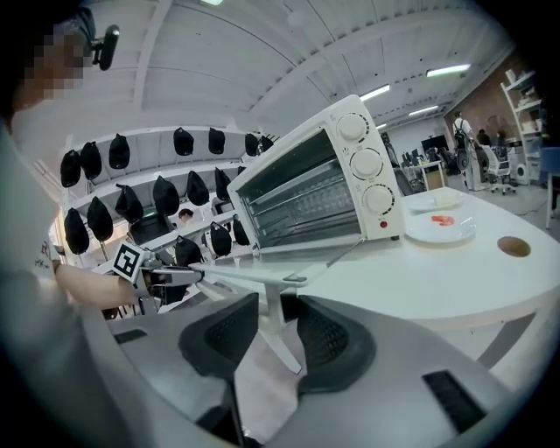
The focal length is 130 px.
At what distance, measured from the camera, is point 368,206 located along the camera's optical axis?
0.20m

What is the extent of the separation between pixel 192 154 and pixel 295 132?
153.7cm

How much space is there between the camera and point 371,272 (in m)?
0.17

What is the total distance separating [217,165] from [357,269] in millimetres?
1195

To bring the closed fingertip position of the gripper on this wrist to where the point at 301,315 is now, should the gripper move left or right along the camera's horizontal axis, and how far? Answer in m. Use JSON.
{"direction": "right", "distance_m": 0.024}

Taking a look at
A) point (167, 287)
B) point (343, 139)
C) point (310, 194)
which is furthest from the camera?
point (310, 194)

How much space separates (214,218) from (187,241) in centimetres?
27.8

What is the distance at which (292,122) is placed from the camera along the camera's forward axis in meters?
2.91

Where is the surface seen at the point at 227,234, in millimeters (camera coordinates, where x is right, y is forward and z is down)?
(-371, 909, 49)

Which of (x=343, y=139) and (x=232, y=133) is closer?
(x=343, y=139)

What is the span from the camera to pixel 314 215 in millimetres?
527

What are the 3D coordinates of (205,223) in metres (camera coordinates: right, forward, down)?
(-0.531, 0.869, -0.027)

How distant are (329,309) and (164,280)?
293mm

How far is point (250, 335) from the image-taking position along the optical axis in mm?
87

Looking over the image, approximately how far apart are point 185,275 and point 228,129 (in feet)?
4.78

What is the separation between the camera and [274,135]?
268.9 cm

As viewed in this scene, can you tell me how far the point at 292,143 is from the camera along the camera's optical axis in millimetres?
240

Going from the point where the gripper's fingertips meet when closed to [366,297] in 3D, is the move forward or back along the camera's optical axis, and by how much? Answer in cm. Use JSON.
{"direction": "forward", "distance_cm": 2.8}

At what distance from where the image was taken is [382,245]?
0.703 feet

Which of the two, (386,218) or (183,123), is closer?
(386,218)

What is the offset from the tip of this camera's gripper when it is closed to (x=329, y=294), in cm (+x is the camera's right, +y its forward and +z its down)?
(7.6, 5.9, 4.0)

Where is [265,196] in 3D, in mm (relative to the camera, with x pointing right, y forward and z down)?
(-41, 377, -90)

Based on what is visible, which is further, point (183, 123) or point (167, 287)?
point (183, 123)

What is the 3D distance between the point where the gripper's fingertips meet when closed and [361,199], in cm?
20.1

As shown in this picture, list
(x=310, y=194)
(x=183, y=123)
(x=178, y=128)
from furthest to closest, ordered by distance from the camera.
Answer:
1. (x=183, y=123)
2. (x=178, y=128)
3. (x=310, y=194)

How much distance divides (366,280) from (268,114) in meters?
3.32

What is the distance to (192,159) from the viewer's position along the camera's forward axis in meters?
1.30
